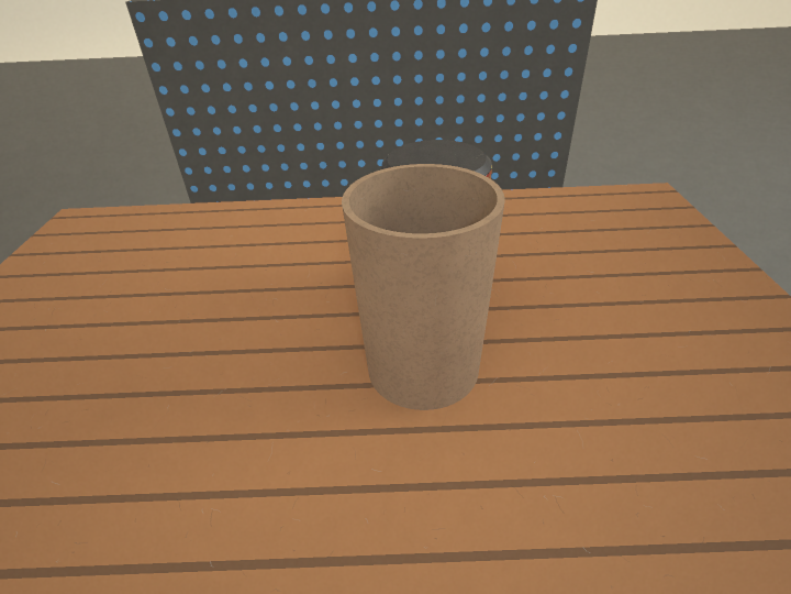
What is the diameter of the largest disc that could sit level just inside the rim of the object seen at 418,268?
approx. 0.075m
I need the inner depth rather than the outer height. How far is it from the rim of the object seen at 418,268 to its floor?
approx. 0.121m
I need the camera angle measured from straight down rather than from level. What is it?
approx. 52°
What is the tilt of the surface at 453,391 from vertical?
approx. 2°
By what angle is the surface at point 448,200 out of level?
approx. 88°
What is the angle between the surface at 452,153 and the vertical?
approx. 90°
